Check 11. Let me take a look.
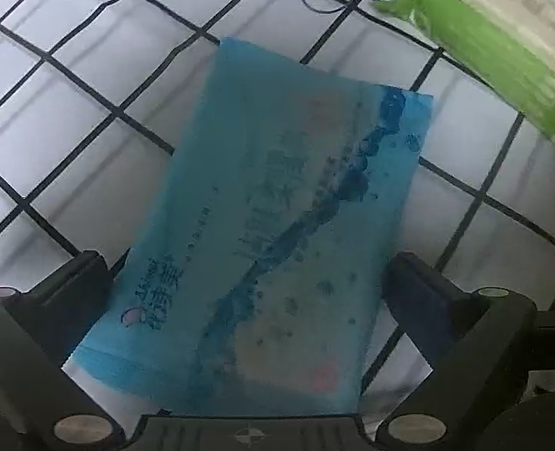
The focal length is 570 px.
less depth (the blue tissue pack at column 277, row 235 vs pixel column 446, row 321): Pixel column 446, row 321
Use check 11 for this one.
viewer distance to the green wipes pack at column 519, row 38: 18.2 centimetres
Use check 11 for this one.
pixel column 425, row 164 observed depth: 18.6 centimetres
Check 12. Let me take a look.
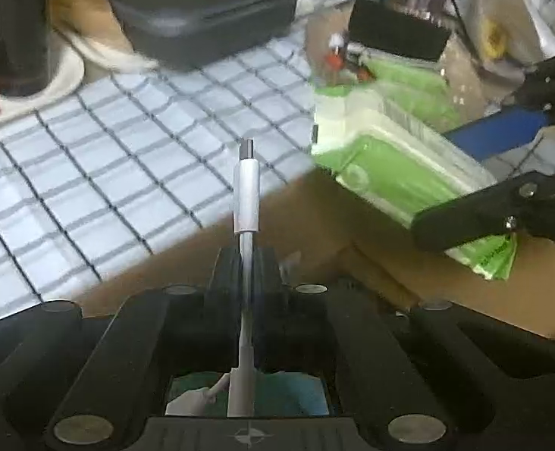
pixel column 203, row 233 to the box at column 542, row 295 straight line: 18.2 centimetres
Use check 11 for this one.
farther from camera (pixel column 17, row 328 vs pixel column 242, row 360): Pixel column 242, row 360
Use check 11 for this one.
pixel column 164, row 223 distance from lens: 16.2 centimetres
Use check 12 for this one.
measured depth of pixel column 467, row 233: 20.2 centimetres
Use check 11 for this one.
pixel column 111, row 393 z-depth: 15.4 centimetres
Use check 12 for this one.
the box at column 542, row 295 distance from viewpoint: 27.7 centimetres
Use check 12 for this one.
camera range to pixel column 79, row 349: 8.9 centimetres
